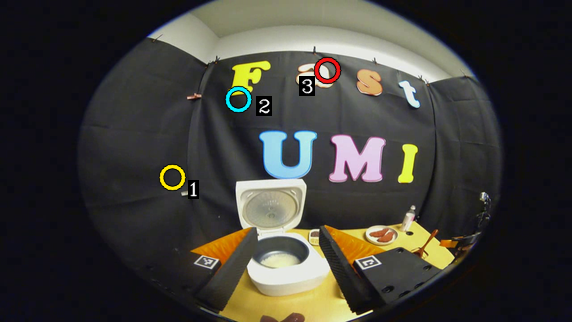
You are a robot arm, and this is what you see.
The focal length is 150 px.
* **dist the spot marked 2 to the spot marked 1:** 672 millimeters
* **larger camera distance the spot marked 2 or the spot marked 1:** The spot marked 2
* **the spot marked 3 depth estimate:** 719 millimeters
